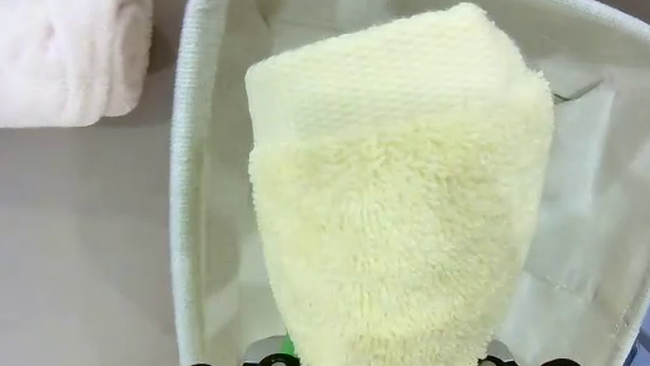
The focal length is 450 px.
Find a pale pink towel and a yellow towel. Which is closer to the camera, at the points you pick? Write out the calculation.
Pale pink towel: at (63, 36), depth ≈ 14.3 cm
Yellow towel: at (402, 132), depth ≈ 8.7 cm
Comparison: 8.7 < 14.3
Closer to the camera: yellow towel
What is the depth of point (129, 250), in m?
0.25
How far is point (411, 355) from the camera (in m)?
0.10
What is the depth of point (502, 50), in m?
0.09
